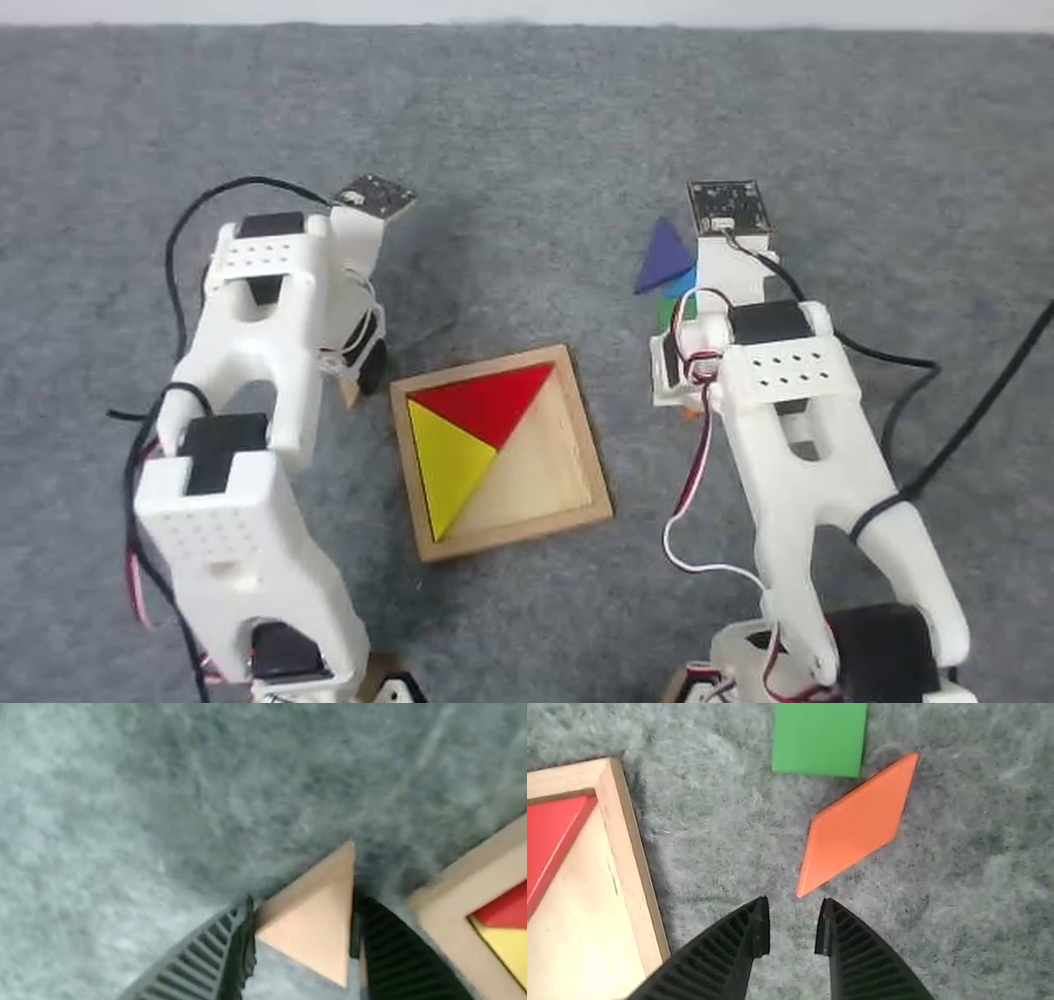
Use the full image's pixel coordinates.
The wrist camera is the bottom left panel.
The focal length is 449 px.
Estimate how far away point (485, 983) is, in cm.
12.9
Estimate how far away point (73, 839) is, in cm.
11.3
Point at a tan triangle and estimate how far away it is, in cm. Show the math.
Location: (316, 916)
Edges: (259, 908), (352, 914)
Apparent span = √((352 - 259)² + (914 - 908)²) = 93 px
Actual span ≈ 2.6 cm
Depth = focal length · actual span / apparent span = 449 · 2.6 / 93 = 12.6 cm
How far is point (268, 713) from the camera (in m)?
0.100
